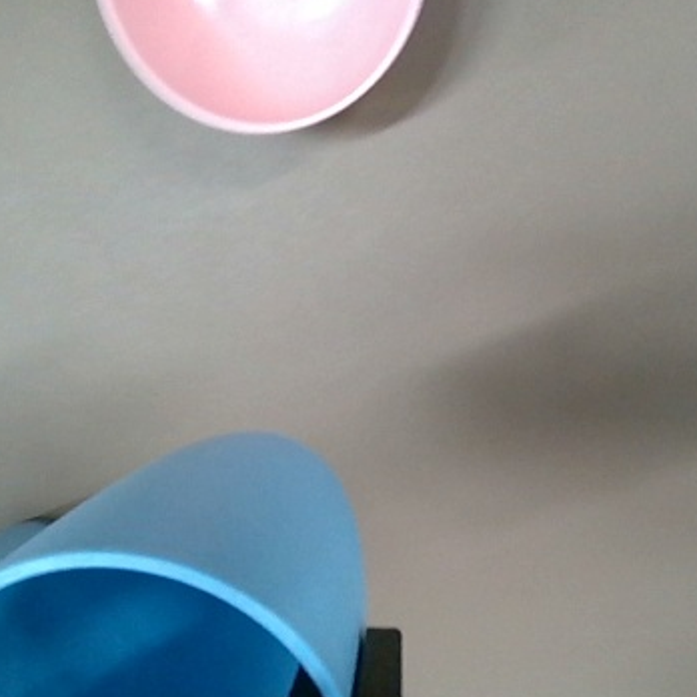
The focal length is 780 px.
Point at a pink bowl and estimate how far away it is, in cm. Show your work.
Position in the image: (257, 19)
Edge pixels: (105, 21), (413, 21)
Apparent size = 413 − 105 = 308 px
Real size ≈ 12.5 cm
Distance = focal length × real size ÷ apparent size = 780 × 12.5 ÷ 308 = 31.7 cm
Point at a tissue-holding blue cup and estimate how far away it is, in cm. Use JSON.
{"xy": [169, 609], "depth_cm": 21.3}
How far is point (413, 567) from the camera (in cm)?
42.6
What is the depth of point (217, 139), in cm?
37.4
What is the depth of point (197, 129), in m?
0.374
